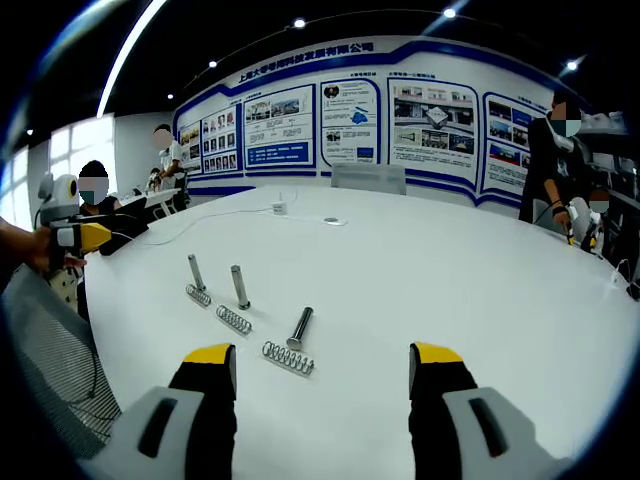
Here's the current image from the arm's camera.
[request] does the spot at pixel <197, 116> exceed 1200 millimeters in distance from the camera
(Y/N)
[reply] Y.
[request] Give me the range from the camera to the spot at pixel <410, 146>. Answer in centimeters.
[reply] It's roughly 181 centimeters from the lens.
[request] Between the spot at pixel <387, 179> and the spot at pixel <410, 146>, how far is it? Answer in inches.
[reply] I'd say 42 inches.
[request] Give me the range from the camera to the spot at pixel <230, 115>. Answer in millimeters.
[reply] About 2523 millimeters.
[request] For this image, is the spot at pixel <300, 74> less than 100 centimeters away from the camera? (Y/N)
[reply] N.
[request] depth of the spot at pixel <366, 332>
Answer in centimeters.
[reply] It's about 22 centimeters away.
